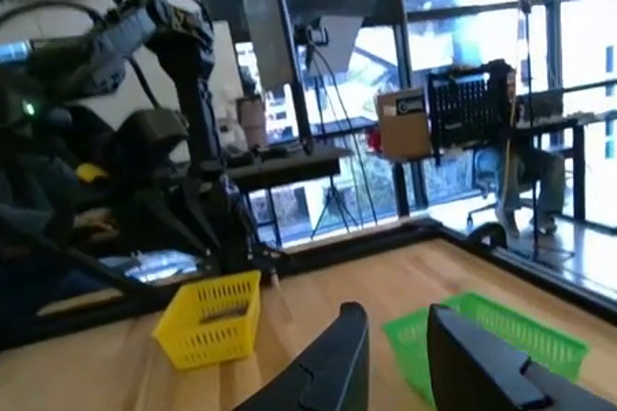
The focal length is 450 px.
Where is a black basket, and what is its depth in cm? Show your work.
Position in the image: (469, 104)
Endpoints: (468, 68), (475, 145)
Apparent size = sqrt((475 - 468)**2 + (145 - 68)**2) = 77 px
Real size ~ 40.9 cm
Depth = focal length * real size / apparent size = 450 * 40.9 / 77 = 239.0 cm
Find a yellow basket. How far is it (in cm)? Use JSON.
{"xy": [202, 343], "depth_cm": 50.6}
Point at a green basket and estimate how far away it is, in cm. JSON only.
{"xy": [558, 351], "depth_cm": 38.2}
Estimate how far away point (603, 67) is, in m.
4.164
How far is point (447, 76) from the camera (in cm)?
232.7
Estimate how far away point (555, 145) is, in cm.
320.7
